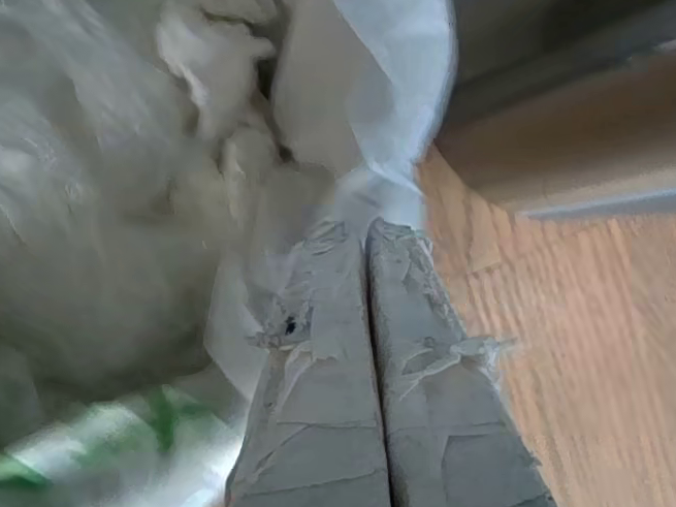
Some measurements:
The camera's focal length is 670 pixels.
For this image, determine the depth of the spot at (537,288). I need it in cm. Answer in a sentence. In camera coordinates, the spot at (537,288) has a depth of 53 centimeters.
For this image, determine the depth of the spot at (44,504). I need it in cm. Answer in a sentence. In camera coordinates, the spot at (44,504) has a depth of 13 centimeters.
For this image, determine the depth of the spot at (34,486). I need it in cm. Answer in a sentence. In camera coordinates, the spot at (34,486) has a depth of 13 centimeters.
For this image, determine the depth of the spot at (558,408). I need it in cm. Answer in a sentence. In camera coordinates, the spot at (558,408) has a depth of 53 centimeters.
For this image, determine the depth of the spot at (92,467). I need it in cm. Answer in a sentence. In camera coordinates, the spot at (92,467) has a depth of 13 centimeters.
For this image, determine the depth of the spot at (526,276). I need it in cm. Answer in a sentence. In camera coordinates, the spot at (526,276) has a depth of 52 centimeters.
